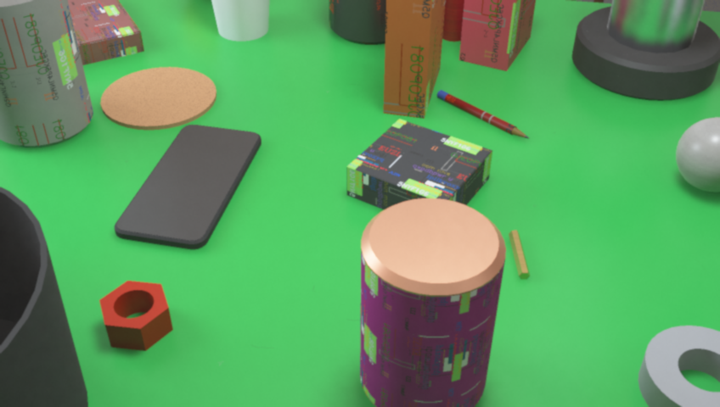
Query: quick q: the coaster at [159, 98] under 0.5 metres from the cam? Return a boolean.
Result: False
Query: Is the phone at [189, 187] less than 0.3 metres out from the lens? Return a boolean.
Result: False
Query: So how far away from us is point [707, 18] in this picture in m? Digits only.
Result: 0.864
